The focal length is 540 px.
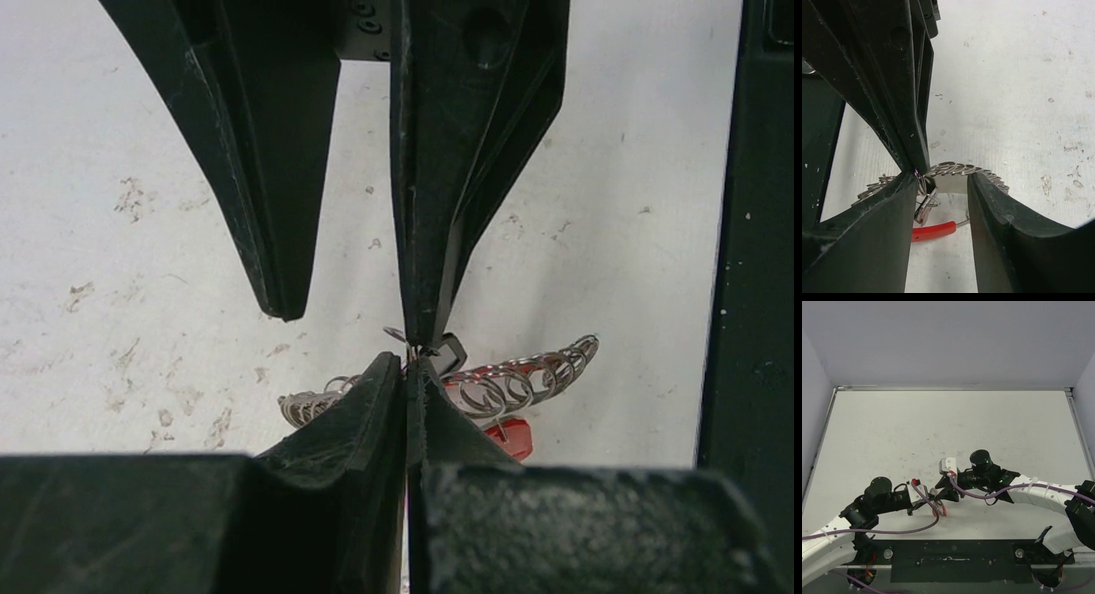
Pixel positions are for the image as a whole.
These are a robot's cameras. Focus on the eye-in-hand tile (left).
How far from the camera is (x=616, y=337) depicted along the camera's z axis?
0.26 meters

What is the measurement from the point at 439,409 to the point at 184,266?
26.9 centimetres

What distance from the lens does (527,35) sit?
0.11 m

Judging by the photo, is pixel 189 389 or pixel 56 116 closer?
pixel 189 389

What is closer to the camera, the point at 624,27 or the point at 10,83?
the point at 624,27

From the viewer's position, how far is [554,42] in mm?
117

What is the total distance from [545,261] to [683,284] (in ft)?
0.23

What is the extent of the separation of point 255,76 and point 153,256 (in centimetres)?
25.2

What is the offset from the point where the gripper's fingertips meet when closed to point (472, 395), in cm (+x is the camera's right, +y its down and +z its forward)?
(2.0, 1.0, 0.9)

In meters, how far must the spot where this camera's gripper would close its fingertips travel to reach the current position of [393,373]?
0.03

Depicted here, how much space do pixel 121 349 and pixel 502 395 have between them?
0.797 ft

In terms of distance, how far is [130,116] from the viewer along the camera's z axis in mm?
389

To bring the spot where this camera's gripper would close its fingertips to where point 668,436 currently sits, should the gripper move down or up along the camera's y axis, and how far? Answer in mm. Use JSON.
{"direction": "down", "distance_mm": 45}

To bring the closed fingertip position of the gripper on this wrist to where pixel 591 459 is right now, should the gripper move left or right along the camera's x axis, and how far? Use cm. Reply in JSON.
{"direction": "right", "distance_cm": 8.6}

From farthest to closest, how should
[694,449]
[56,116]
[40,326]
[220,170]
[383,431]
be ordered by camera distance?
1. [56,116]
2. [40,326]
3. [694,449]
4. [220,170]
5. [383,431]

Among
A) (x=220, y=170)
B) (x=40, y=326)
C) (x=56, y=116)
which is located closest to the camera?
(x=220, y=170)

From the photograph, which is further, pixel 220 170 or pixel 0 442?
pixel 0 442

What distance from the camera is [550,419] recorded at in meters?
0.25

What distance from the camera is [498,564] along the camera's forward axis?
1.14 inches

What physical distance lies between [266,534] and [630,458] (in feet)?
0.77

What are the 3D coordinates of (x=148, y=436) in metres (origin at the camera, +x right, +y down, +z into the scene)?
(-0.131, 0.074, 0.288)

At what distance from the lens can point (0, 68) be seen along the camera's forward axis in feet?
1.45

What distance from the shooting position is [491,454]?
0.08 metres

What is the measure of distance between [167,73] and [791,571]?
277 millimetres

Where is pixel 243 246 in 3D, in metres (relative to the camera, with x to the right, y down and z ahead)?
(-0.037, -0.012, 0.132)

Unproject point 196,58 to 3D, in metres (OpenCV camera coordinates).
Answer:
(-0.039, -0.047, 0.107)

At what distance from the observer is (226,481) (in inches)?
1.36
